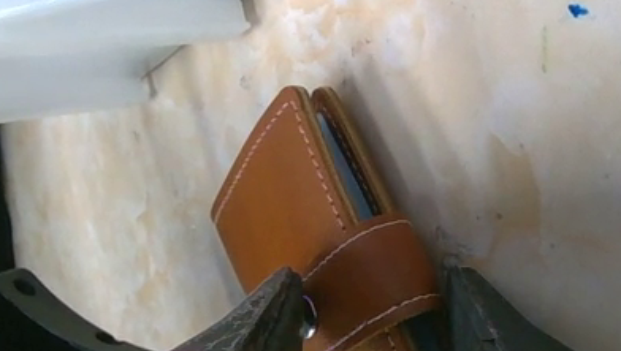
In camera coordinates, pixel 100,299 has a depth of 16 inches.
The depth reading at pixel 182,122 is 10 inches.
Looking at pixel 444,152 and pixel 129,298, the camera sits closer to pixel 444,152.
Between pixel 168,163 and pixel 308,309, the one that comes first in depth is pixel 308,309.
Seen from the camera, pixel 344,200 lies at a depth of 6 inches.
